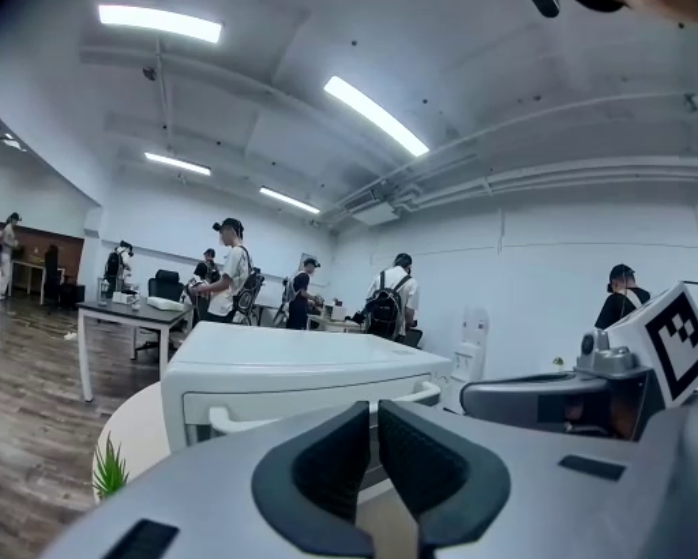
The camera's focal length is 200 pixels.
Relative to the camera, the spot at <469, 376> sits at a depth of 1.90 metres.
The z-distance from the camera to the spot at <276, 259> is 4.69 metres.
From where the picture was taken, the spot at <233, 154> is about 3.43 metres away.
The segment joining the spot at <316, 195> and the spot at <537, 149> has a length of 4.03 metres.
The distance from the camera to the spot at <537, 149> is 1.73 metres.
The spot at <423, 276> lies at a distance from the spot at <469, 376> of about 1.71 metres.
